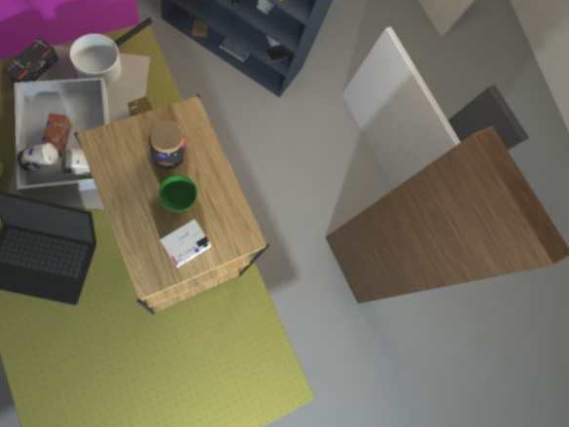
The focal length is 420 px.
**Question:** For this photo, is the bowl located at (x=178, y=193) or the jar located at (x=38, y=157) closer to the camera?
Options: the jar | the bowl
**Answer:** the bowl

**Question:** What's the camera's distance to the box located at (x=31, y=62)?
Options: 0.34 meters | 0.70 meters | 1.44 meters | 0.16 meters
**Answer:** 1.44 meters

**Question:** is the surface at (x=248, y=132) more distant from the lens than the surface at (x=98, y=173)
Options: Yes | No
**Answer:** Yes

